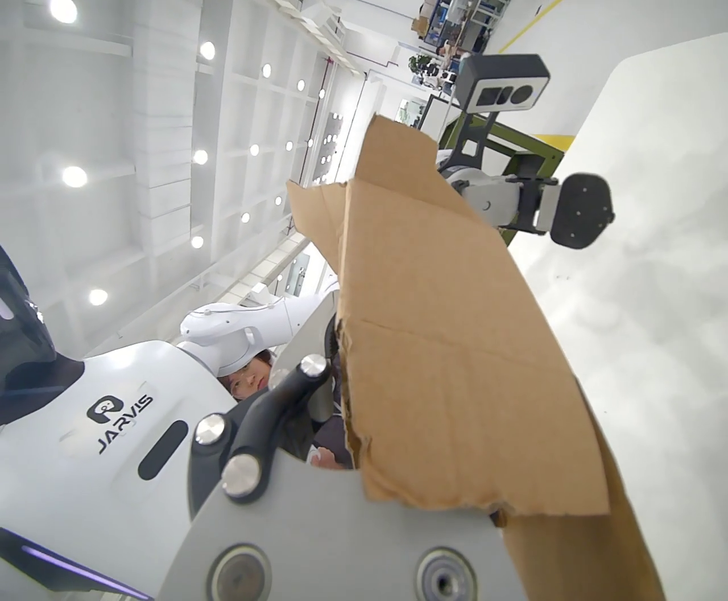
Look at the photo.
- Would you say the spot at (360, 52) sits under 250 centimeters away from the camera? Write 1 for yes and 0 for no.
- 0
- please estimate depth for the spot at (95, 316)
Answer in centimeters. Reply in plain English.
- Seen from the camera, the spot at (95, 316) lies at a depth of 359.0 centimeters.
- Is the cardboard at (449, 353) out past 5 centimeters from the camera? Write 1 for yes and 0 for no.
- 1
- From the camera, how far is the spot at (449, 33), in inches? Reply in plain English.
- The spot at (449, 33) appears at a camera distance of 168.1 inches.
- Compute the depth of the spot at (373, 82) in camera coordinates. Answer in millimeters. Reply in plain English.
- The distance from the camera to the spot at (373, 82) is 6065 millimeters.
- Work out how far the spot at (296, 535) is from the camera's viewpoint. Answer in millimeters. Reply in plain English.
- The distance from the camera to the spot at (296, 535) is 48 millimeters.
